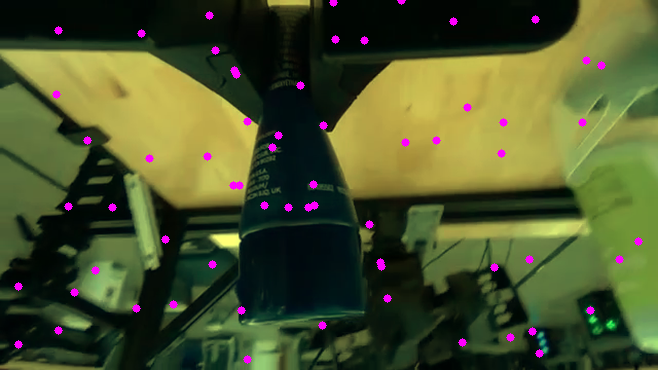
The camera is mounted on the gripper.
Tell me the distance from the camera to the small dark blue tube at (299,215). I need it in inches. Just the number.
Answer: 2.7
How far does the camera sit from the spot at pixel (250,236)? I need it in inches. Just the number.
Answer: 2.7
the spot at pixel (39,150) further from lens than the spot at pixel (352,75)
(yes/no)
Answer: Yes
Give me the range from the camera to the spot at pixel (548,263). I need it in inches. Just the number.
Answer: 120.7
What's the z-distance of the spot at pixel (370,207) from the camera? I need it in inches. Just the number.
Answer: 20.6
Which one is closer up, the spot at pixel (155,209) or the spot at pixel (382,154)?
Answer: spot at pixel (382,154)
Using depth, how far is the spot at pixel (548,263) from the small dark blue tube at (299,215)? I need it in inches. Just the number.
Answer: 146.5
